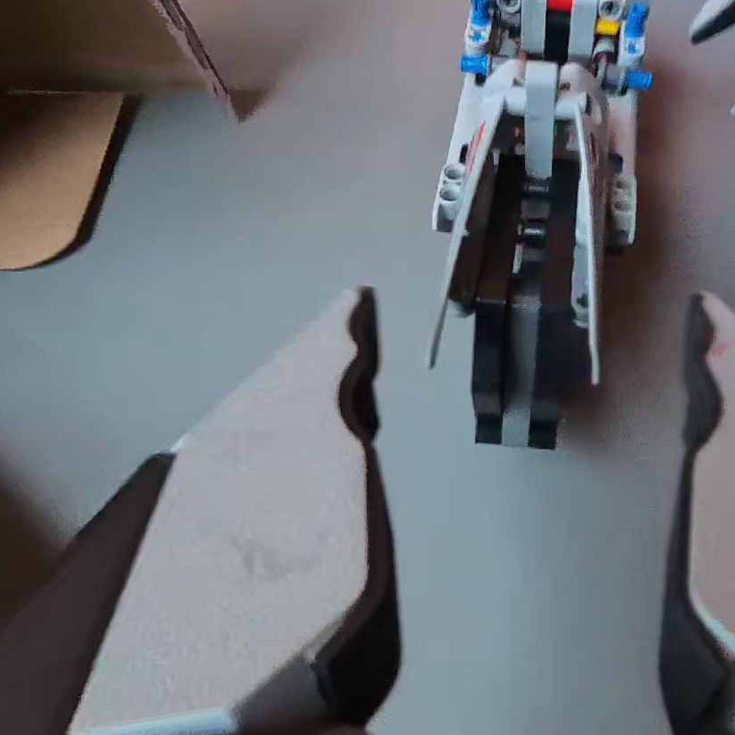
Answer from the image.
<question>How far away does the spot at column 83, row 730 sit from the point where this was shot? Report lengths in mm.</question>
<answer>~70 millimetres</answer>
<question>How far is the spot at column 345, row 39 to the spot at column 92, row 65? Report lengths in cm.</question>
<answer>~9.9 centimetres</answer>
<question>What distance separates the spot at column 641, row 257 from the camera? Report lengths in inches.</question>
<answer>~9.8 inches</answer>
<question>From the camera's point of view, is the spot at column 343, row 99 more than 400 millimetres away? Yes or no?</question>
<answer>no</answer>
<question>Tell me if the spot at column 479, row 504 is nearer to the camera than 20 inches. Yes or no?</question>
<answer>yes</answer>
